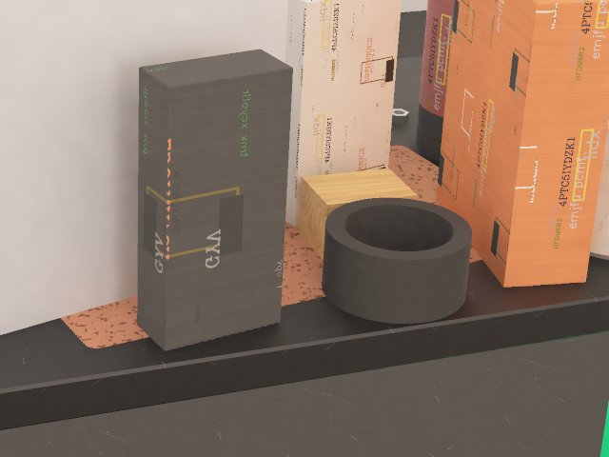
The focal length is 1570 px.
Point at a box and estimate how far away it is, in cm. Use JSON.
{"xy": [211, 195], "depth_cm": 98.0}
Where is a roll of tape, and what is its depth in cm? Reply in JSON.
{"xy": [394, 273], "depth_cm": 104.4}
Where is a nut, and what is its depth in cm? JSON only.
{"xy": [400, 116], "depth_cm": 139.7}
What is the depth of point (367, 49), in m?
1.167
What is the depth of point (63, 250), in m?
1.024
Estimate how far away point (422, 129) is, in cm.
133.4
